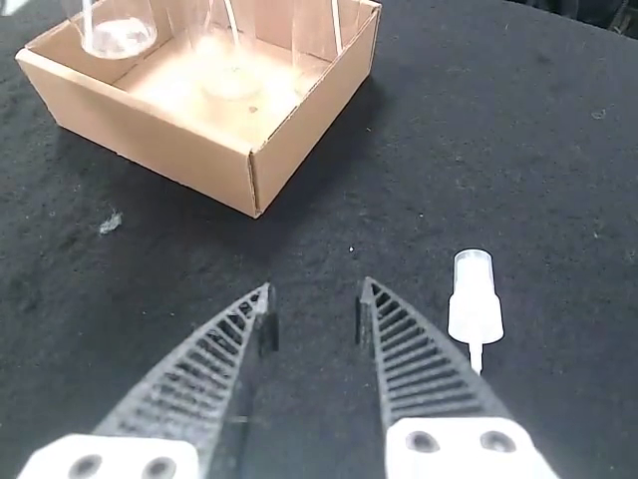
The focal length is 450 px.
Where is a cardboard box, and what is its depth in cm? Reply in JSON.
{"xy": [160, 140], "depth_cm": 23.6}
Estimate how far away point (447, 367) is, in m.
0.10
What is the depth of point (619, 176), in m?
0.27
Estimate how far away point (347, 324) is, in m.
0.22
